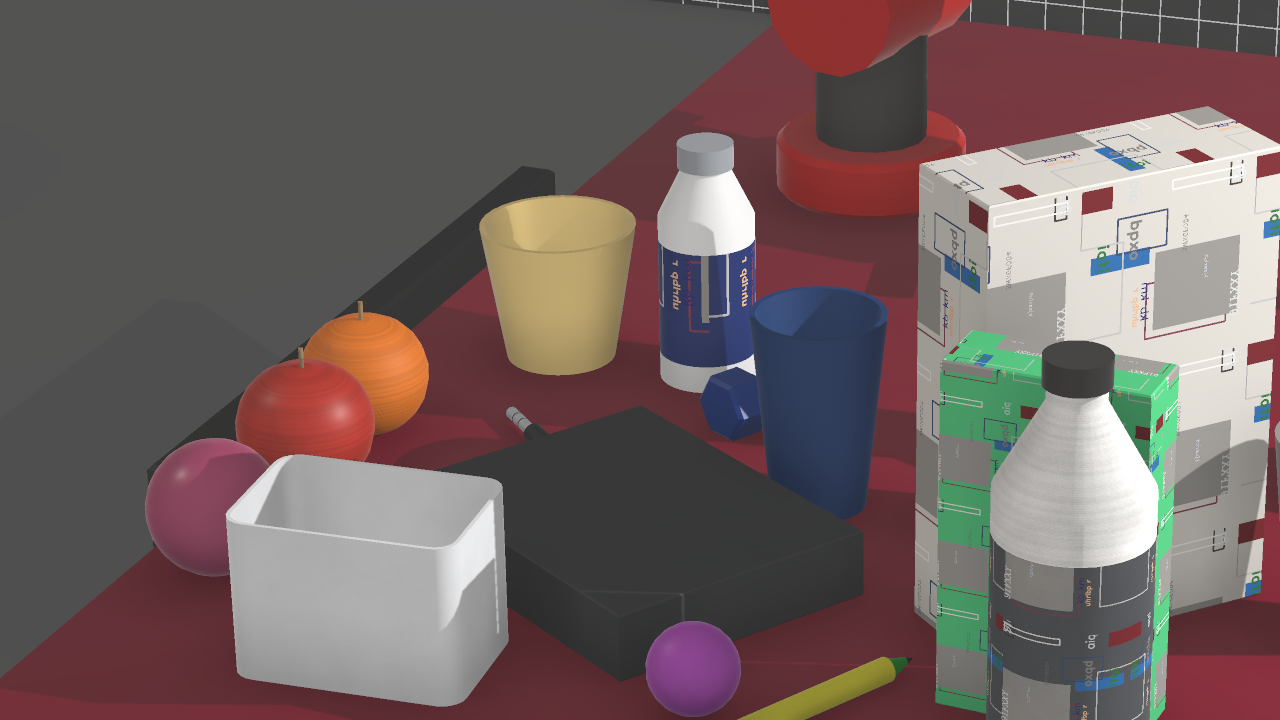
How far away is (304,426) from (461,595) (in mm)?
215

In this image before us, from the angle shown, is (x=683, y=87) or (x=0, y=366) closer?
(x=0, y=366)

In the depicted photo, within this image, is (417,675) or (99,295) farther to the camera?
(99,295)

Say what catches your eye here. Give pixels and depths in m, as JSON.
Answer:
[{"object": "cup", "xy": [559, 279], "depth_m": 1.993}, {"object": "bin", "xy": [368, 587], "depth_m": 1.681}]

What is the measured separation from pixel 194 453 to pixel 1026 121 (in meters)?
0.764

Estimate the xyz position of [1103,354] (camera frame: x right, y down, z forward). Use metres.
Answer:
(0.191, -0.002, 1.545)

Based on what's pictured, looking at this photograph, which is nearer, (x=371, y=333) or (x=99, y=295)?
(x=371, y=333)

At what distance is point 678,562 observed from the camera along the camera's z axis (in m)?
1.745

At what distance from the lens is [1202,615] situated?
176.0 centimetres

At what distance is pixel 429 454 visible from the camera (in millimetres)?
1938

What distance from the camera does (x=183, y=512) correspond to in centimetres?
177.9

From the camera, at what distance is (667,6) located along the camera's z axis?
530.0 cm

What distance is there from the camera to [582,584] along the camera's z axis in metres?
1.726

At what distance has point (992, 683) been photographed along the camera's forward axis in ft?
5.238

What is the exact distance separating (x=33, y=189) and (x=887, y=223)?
103.98 inches

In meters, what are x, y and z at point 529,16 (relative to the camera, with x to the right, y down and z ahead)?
(-0.155, -0.483, 5.272)

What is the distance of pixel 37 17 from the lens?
5312 mm

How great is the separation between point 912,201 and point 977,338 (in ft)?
1.925
